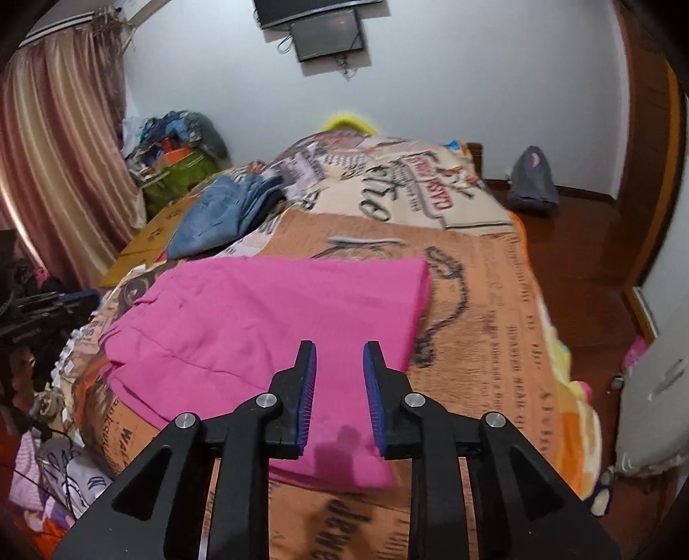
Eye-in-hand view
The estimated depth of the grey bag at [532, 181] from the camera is forty-four inches.
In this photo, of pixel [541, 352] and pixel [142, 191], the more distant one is pixel [142, 191].
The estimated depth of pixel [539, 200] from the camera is forty-four inches.
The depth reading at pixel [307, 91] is fifty-two inches.
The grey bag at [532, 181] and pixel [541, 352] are fifty-six inches apart.
